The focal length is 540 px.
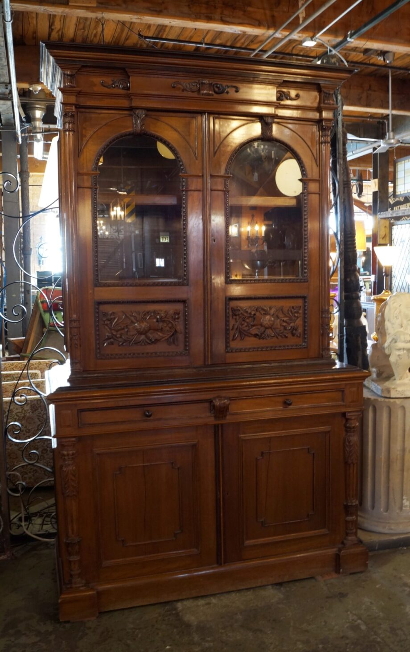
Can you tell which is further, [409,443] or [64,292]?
[409,443]

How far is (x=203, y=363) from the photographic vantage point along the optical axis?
231 cm

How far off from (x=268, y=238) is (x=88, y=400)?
1.04 metres

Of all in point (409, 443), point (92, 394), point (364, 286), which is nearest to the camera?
point (92, 394)

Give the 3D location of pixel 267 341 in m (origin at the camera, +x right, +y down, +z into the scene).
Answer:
(0.27, 0.07, 2.39)

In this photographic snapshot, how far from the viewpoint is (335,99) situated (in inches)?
105

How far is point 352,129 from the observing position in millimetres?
6914

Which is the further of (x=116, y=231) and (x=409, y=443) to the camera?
(x=409, y=443)

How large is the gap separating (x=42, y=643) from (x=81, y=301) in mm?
1273

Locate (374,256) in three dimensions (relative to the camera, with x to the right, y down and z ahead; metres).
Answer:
(2.93, -1.21, 9.35)

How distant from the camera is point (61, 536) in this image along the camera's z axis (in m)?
2.10

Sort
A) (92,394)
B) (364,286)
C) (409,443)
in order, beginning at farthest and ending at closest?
(364,286) → (409,443) → (92,394)

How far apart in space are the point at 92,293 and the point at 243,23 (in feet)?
7.71

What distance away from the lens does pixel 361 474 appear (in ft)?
8.98

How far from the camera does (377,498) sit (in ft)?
8.80

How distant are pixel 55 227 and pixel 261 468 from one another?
7.86 metres

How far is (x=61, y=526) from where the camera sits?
210 cm

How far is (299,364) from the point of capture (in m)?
2.40

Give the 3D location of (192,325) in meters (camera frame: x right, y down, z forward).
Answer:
(-0.05, 0.00, 2.28)

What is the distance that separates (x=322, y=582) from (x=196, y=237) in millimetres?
1583

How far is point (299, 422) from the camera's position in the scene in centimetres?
233

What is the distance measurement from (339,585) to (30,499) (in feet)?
5.91
